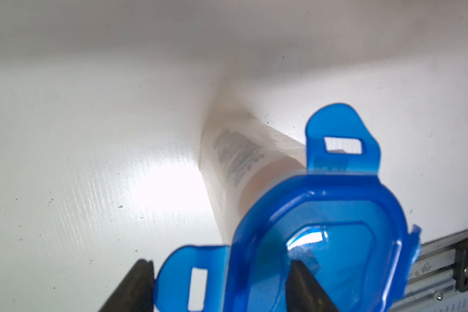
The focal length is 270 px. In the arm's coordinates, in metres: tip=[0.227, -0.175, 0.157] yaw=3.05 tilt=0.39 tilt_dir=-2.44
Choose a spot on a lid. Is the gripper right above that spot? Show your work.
Lid: pixel (329, 219)
Going straight down, the gripper lands at: (220, 273)
Error right in the image ≈ 0.040 m
Error up in the image ≈ 0.017 m
Image right, in the arm's axes = (cos(yaw), sin(yaw)) = (cos(3.05), sin(3.05)) = (-0.996, 0.091)
Image up, in the arm's axes = (-sin(yaw), cos(yaw)) = (-0.091, -0.996)
Move = error right × image right + error up × image up = 0.040 × (-0.996, 0.091) + 0.017 × (-0.091, -0.996) = (-0.041, -0.013) m
New position = tip + move = (0.227, -0.175) + (-0.041, -0.013) = (0.186, -0.188) m
Distance to move = √((-0.041)² + (-0.013)²) = 0.043 m
Lined up (within 0.02 m)? 0.043 ≥ 0.02, so no
